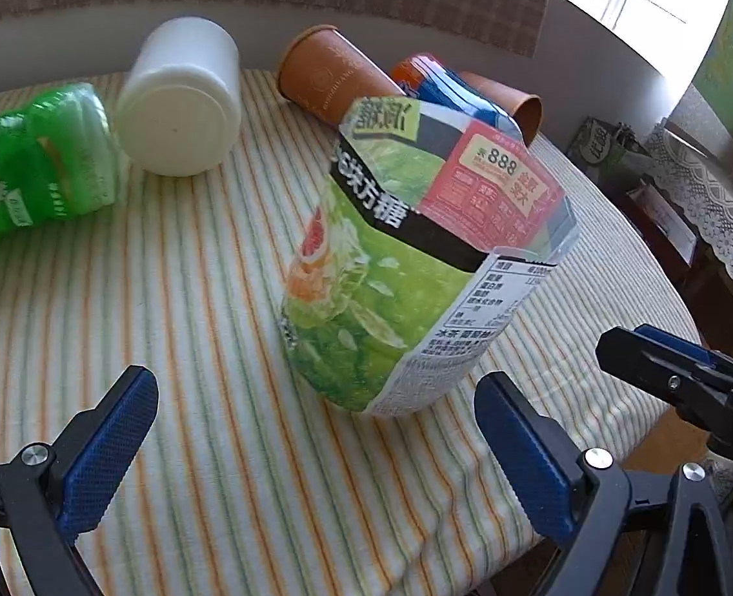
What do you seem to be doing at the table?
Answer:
Picking up or clearing used containers
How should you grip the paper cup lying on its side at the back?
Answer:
Gently, so it doesn't get crushed
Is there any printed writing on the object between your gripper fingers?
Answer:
Yes, it has printed writing on it.
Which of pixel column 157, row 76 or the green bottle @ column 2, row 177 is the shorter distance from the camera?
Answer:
The green bottle @ column 2, row 177
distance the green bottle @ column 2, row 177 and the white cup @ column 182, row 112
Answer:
Approximately 10 cm
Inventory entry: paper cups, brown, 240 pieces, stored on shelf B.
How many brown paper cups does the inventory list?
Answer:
240 pieces
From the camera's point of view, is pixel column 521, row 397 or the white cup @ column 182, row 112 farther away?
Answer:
The white cup @ column 182, row 112
